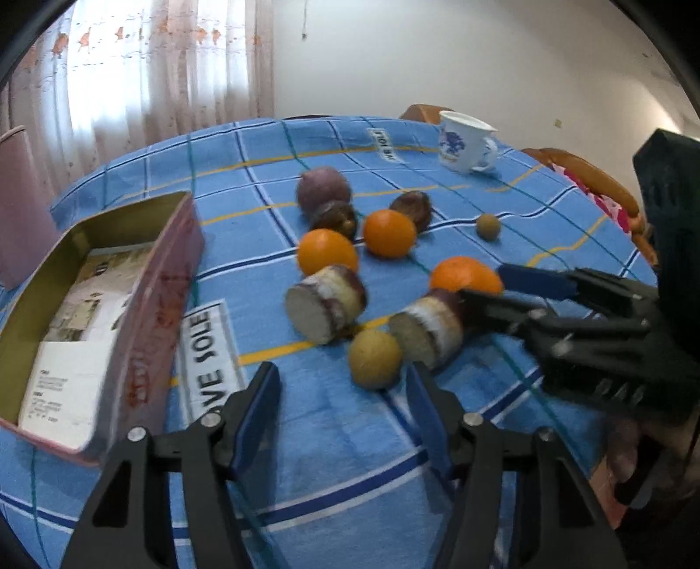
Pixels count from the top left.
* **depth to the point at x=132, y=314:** 9.2 cm
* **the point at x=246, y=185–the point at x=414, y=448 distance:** 31.3 cm
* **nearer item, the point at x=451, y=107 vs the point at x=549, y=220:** The point at x=549, y=220
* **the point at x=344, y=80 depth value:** 180.0 cm
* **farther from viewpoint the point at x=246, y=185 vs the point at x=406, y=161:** The point at x=406, y=161
